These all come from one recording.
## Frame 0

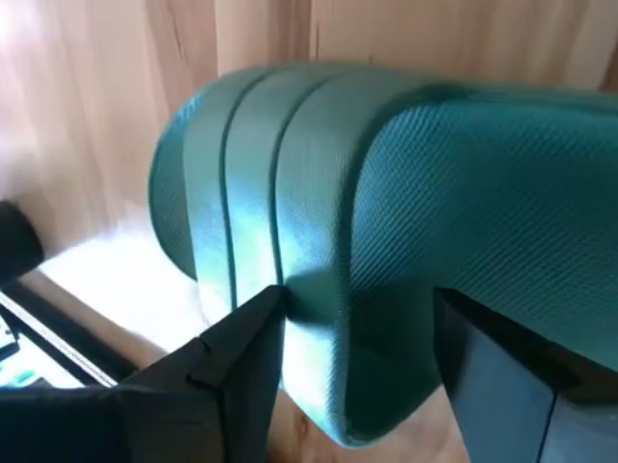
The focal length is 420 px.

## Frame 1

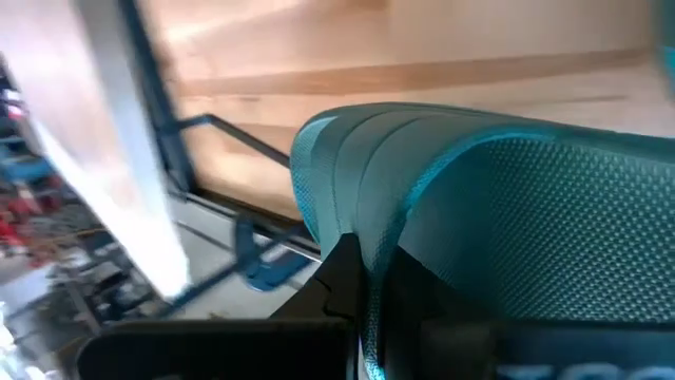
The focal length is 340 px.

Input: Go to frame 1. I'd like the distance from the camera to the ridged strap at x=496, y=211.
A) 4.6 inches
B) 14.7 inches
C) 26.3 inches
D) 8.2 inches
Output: A) 4.6 inches
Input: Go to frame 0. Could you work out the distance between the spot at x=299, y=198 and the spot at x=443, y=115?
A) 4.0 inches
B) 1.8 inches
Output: B) 1.8 inches
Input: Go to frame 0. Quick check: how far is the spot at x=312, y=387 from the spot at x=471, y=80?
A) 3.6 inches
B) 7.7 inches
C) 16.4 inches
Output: A) 3.6 inches
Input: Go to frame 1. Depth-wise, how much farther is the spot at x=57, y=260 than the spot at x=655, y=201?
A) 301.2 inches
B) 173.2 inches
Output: B) 173.2 inches
